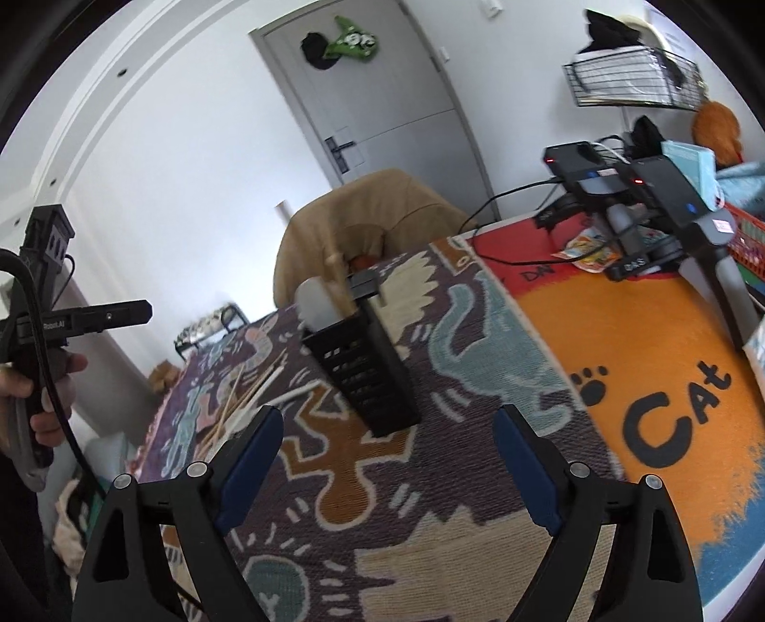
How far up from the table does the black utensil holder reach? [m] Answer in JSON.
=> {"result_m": 0.121}
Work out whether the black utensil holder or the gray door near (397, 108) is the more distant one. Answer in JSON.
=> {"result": "gray door"}
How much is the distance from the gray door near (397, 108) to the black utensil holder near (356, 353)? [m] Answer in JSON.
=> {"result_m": 1.643}
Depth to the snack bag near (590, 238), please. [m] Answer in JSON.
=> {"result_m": 0.335}
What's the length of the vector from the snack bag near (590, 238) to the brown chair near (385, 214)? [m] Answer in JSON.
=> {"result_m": 0.458}
